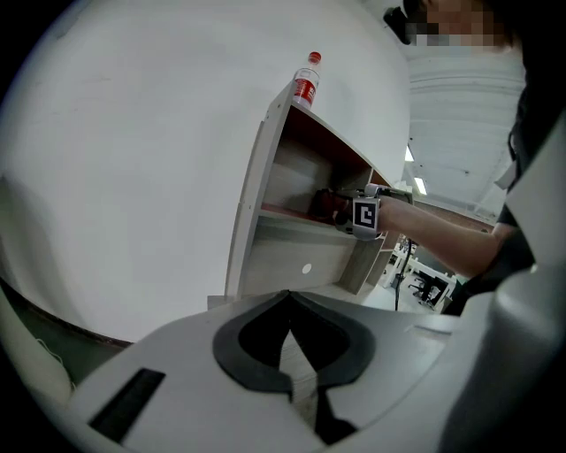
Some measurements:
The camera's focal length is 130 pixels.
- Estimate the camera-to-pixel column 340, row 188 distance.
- I'd estimate 44.8 cm.
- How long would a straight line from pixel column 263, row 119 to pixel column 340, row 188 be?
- ~33.5 cm
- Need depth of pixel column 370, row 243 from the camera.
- Around 61.5 cm.
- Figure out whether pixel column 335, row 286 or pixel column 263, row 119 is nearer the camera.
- Pixel column 263, row 119 sits closer.
